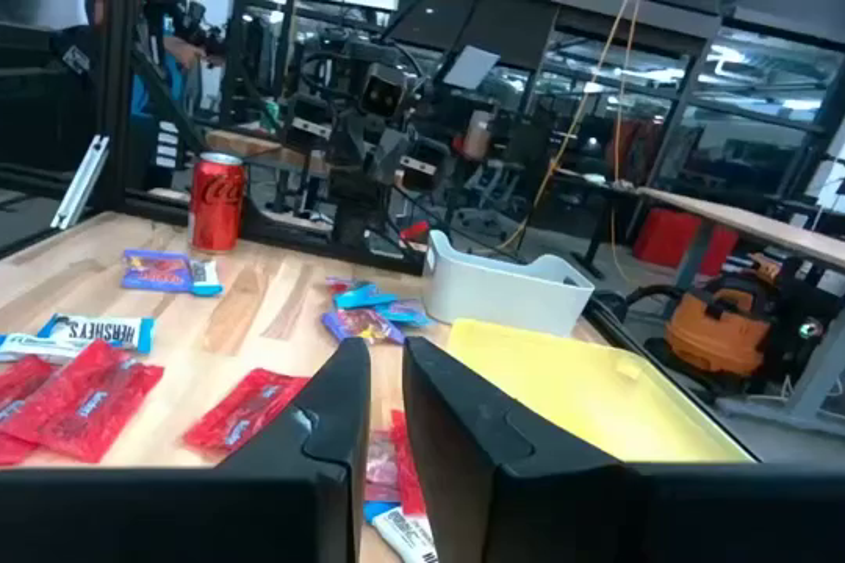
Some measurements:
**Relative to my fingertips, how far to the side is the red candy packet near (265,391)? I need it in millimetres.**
left by 77

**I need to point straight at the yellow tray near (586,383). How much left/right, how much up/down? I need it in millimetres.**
right by 209; down by 202

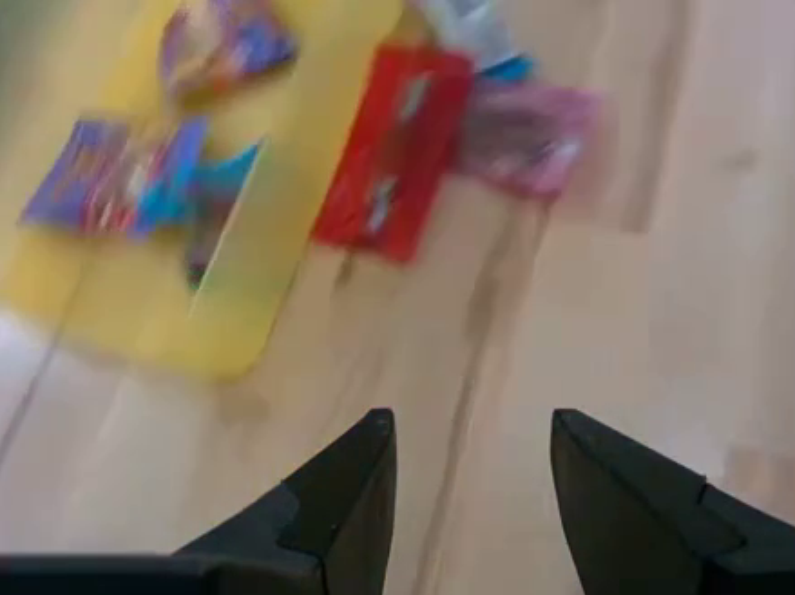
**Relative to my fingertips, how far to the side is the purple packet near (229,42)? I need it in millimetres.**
left by 115

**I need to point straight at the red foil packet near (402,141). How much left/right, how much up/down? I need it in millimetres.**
left by 20; up by 45

